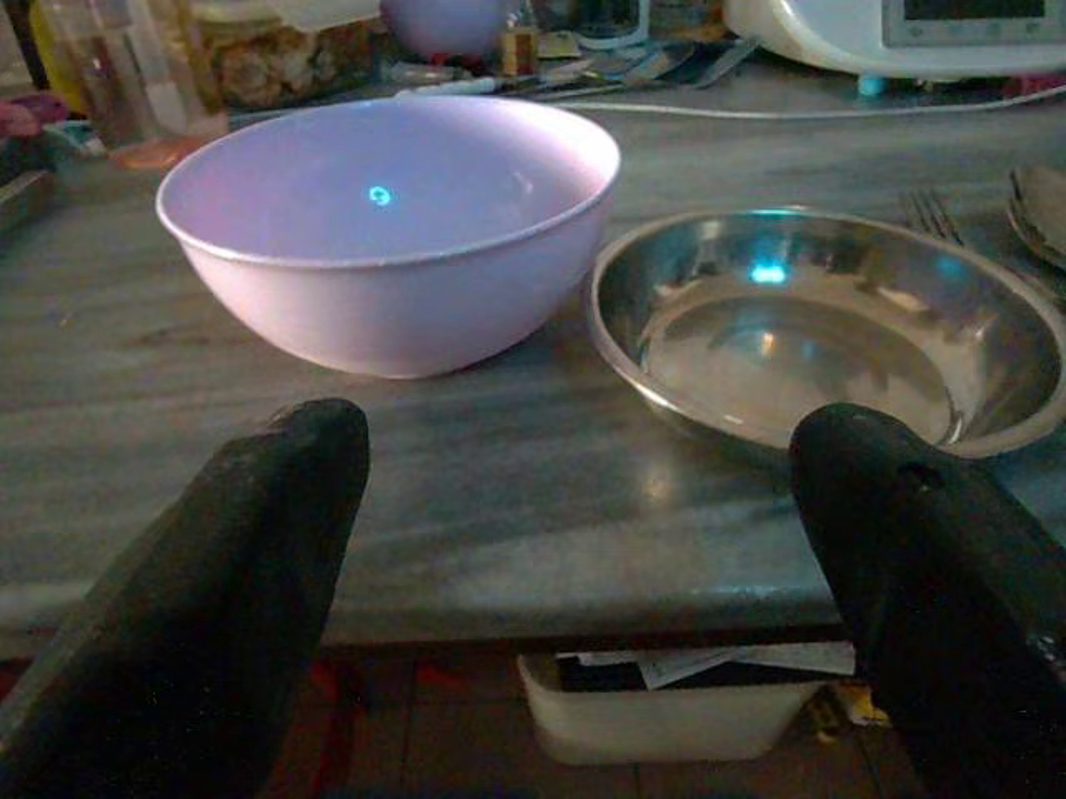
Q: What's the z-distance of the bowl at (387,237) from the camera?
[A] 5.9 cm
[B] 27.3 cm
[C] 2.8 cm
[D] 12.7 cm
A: [B] 27.3 cm
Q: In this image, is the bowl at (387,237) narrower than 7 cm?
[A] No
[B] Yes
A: [A] No
